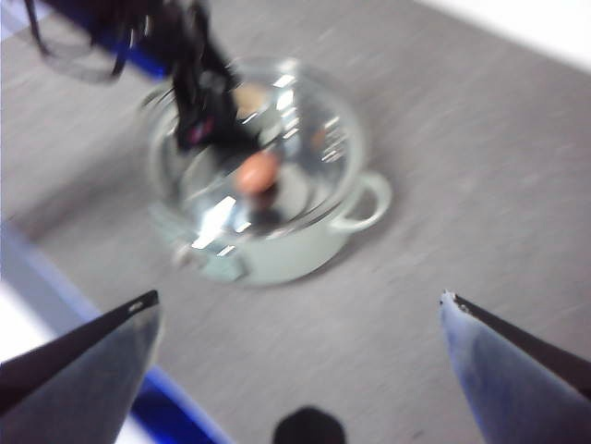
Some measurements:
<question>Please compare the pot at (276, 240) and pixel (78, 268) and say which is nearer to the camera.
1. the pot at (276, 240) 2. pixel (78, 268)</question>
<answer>1</answer>
